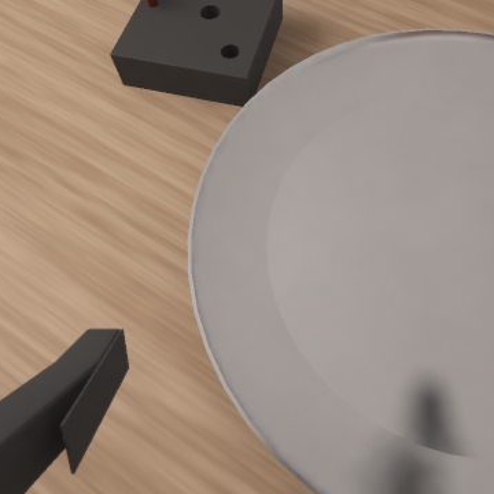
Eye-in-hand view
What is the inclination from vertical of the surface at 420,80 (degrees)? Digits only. 74
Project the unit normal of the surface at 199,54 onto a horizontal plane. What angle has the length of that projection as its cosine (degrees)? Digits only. 90
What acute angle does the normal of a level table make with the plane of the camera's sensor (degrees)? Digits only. 64
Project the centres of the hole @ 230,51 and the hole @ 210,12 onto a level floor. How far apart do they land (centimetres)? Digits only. 3
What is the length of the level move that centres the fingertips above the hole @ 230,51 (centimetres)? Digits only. 16
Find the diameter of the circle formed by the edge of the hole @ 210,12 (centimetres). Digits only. 1
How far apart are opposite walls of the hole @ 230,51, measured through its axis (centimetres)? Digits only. 1
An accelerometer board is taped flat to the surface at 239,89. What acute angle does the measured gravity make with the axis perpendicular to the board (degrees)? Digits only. 90
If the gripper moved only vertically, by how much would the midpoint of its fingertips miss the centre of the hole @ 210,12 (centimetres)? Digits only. 19
